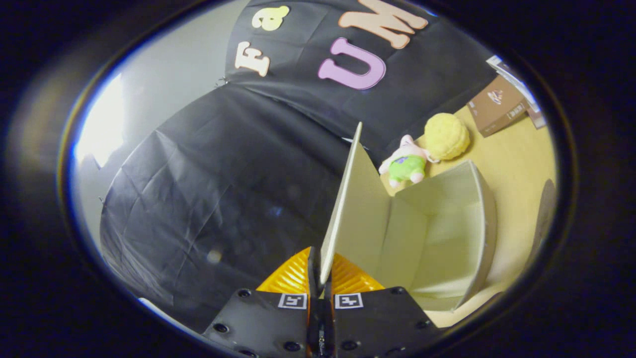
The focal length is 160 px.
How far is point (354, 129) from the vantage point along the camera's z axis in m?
0.991

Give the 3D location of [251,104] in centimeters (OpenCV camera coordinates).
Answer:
(-47.3, -62.4, 89.2)

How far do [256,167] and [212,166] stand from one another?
220mm

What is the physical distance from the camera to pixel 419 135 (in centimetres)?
82.2

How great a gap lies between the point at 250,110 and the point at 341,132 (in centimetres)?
63.5

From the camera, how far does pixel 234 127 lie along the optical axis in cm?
77.4

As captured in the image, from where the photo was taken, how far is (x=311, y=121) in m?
1.011

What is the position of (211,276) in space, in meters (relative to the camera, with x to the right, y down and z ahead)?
(-0.438, 0.412, 0.435)

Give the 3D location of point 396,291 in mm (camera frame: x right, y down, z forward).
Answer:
(40, 64, 62)

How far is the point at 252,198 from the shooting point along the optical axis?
667 millimetres

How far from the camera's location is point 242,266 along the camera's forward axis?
20.18 inches

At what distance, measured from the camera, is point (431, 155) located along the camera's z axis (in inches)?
17.52

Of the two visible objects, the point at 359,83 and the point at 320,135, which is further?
the point at 320,135

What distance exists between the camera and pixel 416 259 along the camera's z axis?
0.985 ft

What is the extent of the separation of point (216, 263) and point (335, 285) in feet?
2.091

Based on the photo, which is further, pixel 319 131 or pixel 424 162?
pixel 319 131

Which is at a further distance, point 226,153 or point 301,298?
point 226,153

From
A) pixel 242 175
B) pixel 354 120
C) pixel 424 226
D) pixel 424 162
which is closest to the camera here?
pixel 424 226

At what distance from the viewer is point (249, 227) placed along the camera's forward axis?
1.986 ft

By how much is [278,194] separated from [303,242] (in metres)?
0.277

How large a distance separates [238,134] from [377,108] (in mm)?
789

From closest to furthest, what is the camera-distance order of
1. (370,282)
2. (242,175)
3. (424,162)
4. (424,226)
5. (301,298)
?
(301,298) → (370,282) → (424,226) → (424,162) → (242,175)

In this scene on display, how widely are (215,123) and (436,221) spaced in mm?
1114
